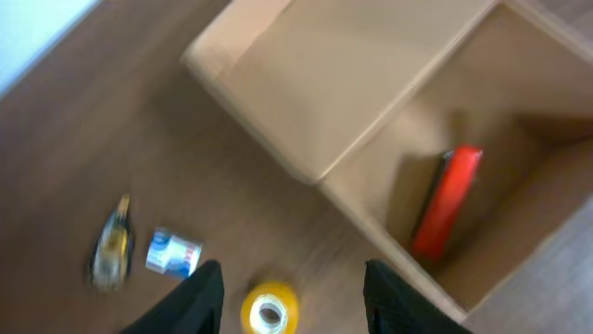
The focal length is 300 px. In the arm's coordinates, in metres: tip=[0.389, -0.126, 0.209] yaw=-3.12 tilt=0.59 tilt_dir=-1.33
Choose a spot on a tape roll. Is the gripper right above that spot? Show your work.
Tape roll: at (271, 302)
Spot straight below the gripper: (326, 225)
Offset right in the image ≈ -0.054 m
Offset up in the image ≈ -0.073 m
Image right, in the arm's axes = (cos(yaw), sin(yaw)) = (cos(-3.12), sin(-3.12)) = (-1.000, -0.022)
Image up, in the arm's axes = (-sin(yaw), cos(yaw)) = (0.022, -1.000)
Move = offset right · image right + offset up · image up = -0.054 · (-1.000, -0.022) + (-0.073) · (0.022, -1.000) = (0.052, 0.074) m
Goal = tip + move = (0.389, -0.126) + (0.052, 0.074) = (0.441, -0.052) m
Distance to move = √(0.052² + 0.074²) = 0.090 m
Lined up (within 0.02 m)? 0.090 ≥ 0.02, so no
